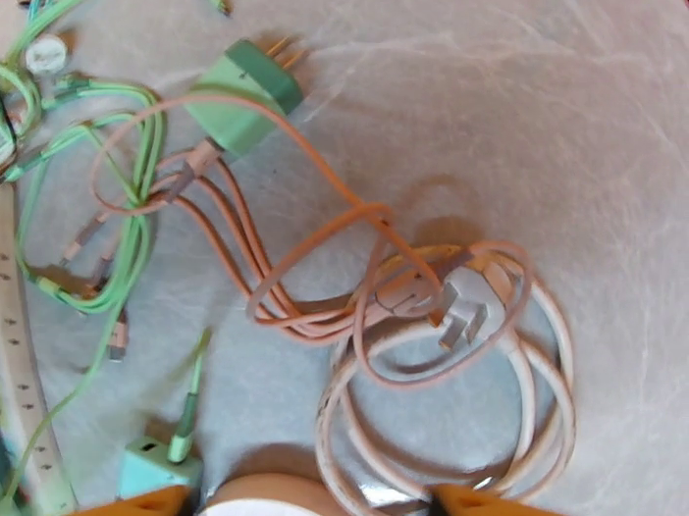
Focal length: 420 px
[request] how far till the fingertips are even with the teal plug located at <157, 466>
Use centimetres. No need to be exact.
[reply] 6 cm
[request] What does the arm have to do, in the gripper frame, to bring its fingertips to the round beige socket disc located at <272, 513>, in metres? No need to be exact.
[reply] left by 0.02 m; down by 0.09 m; forward by 0.04 m
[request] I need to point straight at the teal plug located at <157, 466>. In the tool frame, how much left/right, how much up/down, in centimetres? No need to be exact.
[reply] left by 8 cm; down by 8 cm
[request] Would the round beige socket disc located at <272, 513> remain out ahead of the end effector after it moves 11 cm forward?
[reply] no
